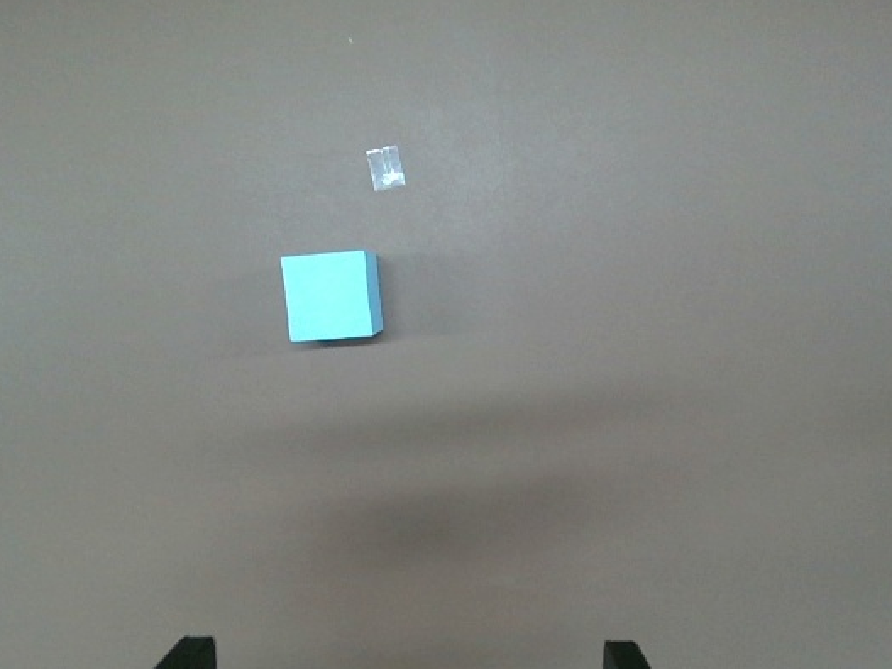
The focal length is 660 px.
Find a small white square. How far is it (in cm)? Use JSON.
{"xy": [386, 170], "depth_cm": 48.8}
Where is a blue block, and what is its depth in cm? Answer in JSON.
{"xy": [334, 288], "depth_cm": 46.0}
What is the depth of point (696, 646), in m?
0.574
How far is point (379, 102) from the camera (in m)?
0.478
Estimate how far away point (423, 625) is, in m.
0.571
